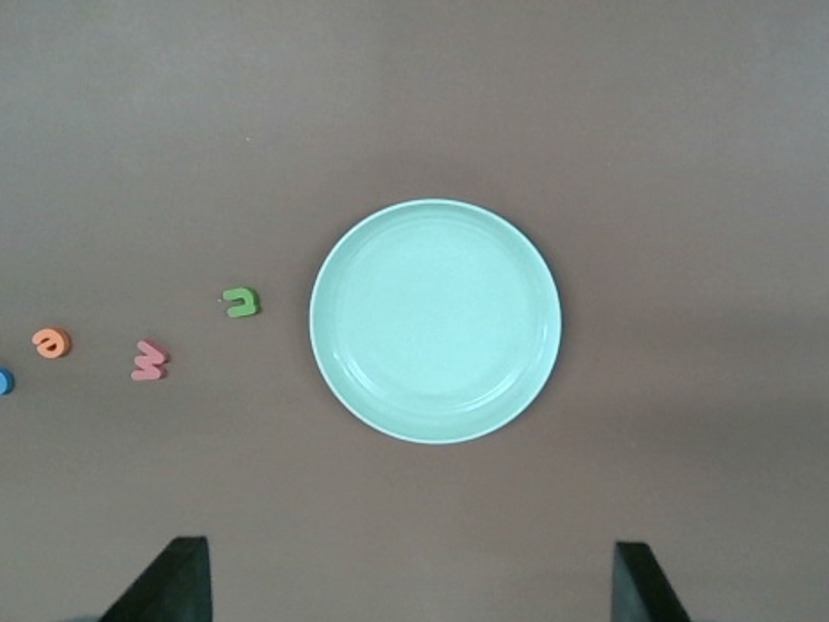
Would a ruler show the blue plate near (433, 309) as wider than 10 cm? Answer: Yes.
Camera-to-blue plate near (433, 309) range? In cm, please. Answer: 55.8
